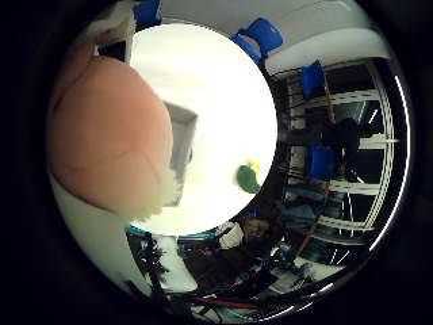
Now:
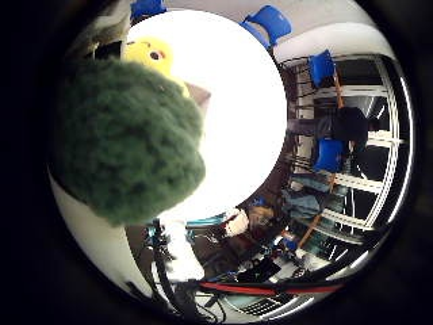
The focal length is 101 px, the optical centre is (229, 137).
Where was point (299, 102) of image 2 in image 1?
[291, 113]
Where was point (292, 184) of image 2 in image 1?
[287, 195]
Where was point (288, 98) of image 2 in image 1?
[280, 109]
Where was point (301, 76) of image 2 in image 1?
[292, 88]
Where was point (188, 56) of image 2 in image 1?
[178, 72]
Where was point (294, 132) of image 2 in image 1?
[286, 142]
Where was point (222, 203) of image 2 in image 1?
[213, 219]
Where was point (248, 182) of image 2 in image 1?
[239, 197]
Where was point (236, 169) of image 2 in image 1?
[226, 185]
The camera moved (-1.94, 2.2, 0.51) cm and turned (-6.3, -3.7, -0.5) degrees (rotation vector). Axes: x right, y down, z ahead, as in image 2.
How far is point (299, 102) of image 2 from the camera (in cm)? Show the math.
In image 1: (291, 113)
Lens distortion: too large to triangulate
Depth by eye ≈ 221.8 cm
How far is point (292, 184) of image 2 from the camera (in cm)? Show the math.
In image 1: (287, 195)
Lens distortion: too large to triangulate
Depth by eye ≈ 222.1 cm
